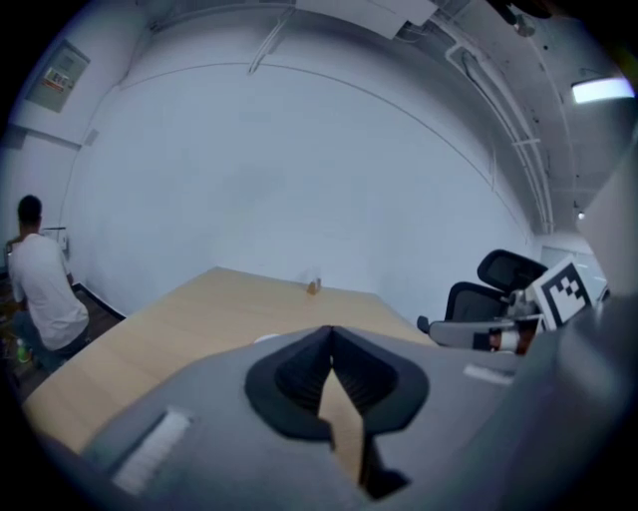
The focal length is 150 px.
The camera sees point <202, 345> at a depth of 267 mm.
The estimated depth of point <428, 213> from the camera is 955 mm.
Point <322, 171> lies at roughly 789 mm from the camera.
